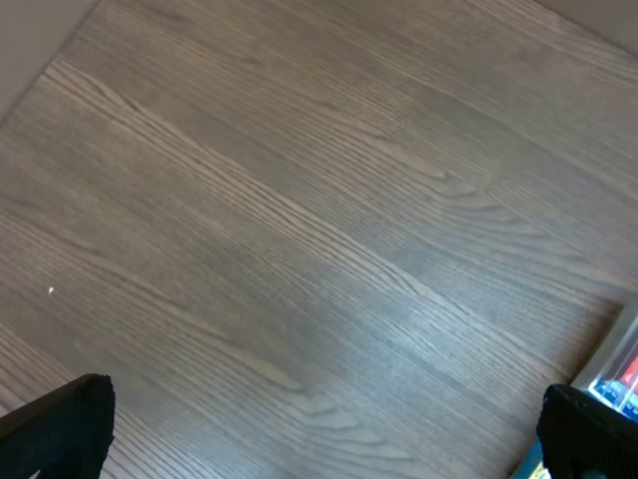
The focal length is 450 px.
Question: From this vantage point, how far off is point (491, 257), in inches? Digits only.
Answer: 19.4

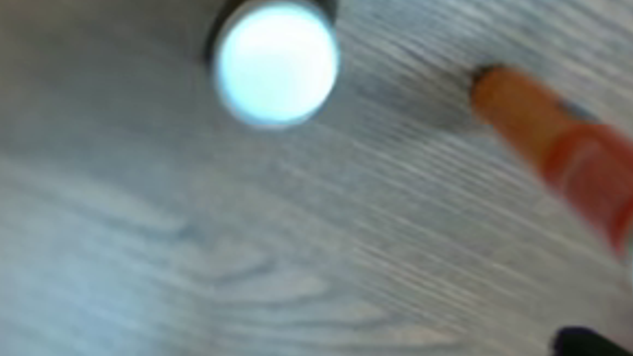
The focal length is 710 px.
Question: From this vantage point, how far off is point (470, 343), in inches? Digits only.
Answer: 13.5

